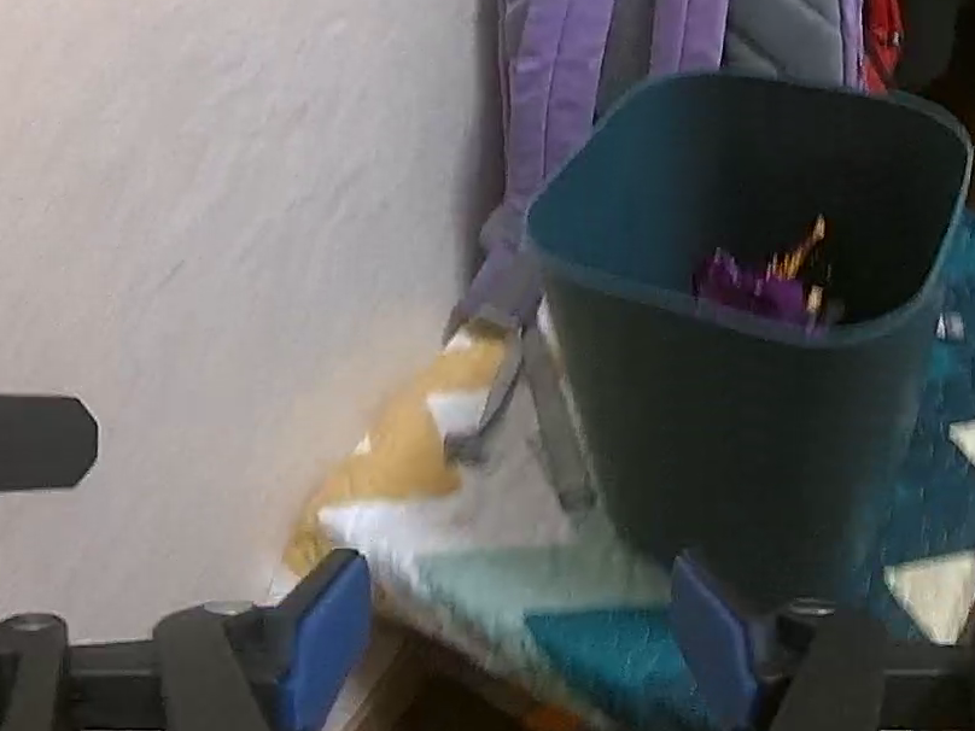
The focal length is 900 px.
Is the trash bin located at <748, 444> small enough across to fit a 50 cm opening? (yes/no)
Yes.

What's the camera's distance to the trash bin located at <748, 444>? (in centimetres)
45.9 cm.

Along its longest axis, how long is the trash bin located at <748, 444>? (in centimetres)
32.6 cm.

